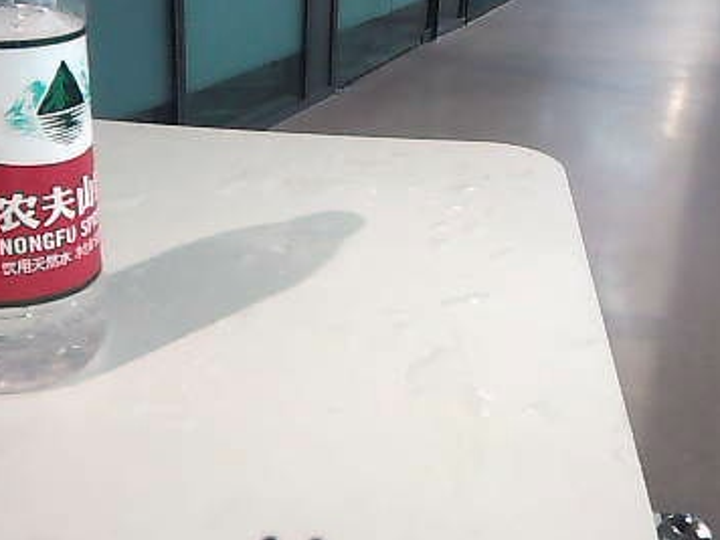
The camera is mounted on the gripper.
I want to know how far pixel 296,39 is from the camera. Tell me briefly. Around 3.667 m.
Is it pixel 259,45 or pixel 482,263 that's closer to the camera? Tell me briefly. It's pixel 482,263.
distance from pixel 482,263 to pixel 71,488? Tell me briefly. About 0.238 m.
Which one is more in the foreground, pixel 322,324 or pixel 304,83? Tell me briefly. Pixel 322,324 is the nearer one.
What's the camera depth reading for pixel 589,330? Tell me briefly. 0.399 m, roughly.
